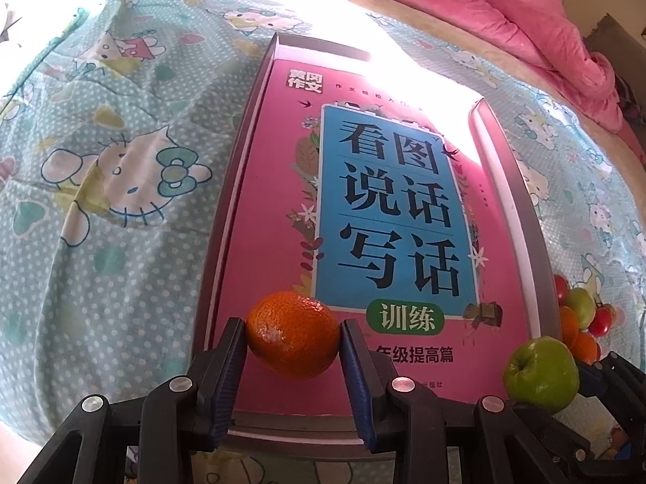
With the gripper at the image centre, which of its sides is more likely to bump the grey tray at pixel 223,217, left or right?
left
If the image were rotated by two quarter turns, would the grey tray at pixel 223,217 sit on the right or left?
right
